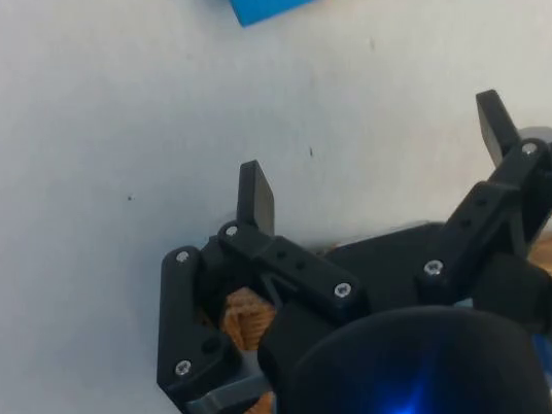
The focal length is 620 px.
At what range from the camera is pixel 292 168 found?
370 millimetres

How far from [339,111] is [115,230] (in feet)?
0.517

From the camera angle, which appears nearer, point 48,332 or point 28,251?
point 28,251

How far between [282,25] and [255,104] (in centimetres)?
4.6

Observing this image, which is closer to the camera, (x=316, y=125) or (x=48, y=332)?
(x=316, y=125)

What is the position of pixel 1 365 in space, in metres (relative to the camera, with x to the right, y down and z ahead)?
(-0.197, 0.114, 0.457)

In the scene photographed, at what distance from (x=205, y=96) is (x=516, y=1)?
0.550 feet

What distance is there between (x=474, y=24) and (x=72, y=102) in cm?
21.7

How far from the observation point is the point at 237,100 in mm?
348

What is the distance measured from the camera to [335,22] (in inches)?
12.79

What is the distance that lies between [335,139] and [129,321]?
195mm

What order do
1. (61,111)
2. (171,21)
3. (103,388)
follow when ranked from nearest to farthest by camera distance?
(171,21), (61,111), (103,388)

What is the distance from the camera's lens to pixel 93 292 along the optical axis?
0.421 meters

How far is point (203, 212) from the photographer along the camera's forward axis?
0.387 meters

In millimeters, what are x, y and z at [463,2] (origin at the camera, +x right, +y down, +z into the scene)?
(95, -103, 319)

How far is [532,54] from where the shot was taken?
0.332 metres

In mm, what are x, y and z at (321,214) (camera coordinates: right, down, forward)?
(28, 5, 387)

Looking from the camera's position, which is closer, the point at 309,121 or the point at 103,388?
the point at 309,121

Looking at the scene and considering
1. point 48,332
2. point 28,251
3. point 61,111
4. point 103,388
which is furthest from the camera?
point 103,388

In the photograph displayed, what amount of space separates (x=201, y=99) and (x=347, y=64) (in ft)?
0.268

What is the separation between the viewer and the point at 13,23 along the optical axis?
12.92 inches

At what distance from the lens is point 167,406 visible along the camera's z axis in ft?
1.577

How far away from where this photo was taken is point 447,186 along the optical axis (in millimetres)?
376
